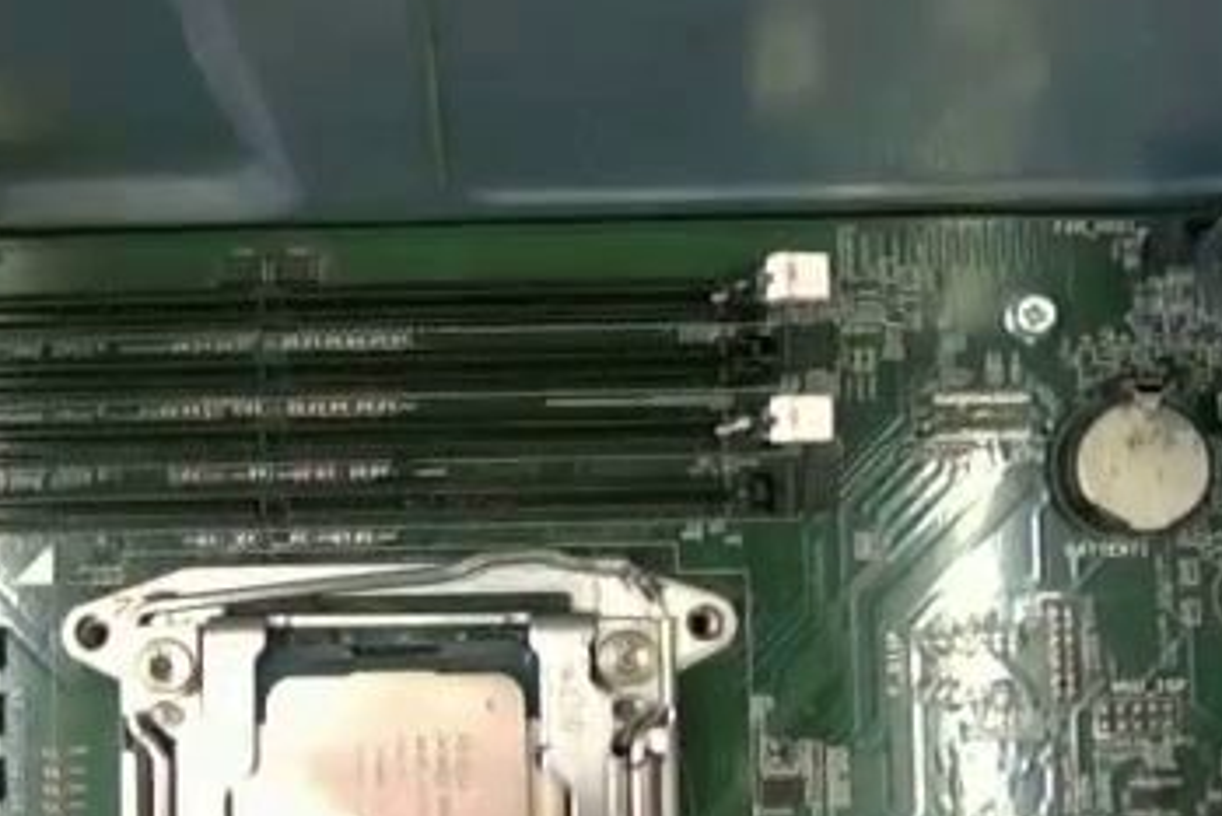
Q: To make the coin battery @ x=1139, y=457's bounding box enclose the cpu @ x=393, y=814 as well, do you extend it on the right or left side? Format: JSON
A: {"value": "left"}
Q: If you cut the photo vertically between the coin battery @ x=1139, y=457 and the cpu @ x=393, y=814, would the cpu @ x=393, y=814 be on the left-hand piece? Format: JSON
A: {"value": "yes"}
